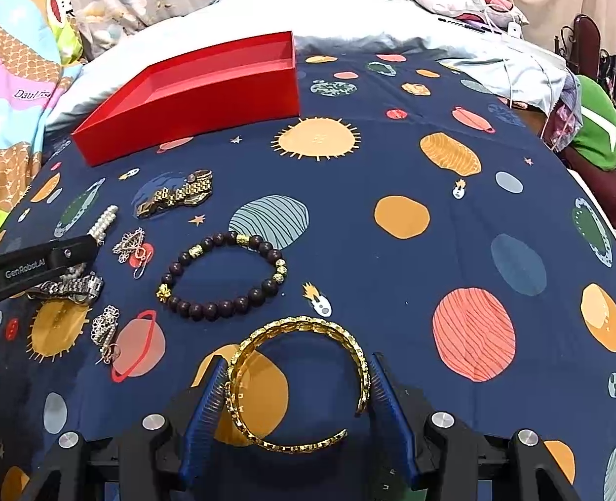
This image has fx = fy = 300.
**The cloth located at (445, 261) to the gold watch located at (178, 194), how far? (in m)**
Close to 0.181 metres.

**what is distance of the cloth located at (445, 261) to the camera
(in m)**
Roughly 0.155 metres.

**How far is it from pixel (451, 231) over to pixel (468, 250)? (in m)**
Looks like 0.015 metres.

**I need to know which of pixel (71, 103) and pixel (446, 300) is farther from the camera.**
Pixel (71, 103) is more distant.

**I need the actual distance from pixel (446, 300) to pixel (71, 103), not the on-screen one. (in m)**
I'd say 0.668 metres.

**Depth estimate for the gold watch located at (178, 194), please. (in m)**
Maybe 0.205 metres.

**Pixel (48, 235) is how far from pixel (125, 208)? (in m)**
approx 0.099 metres

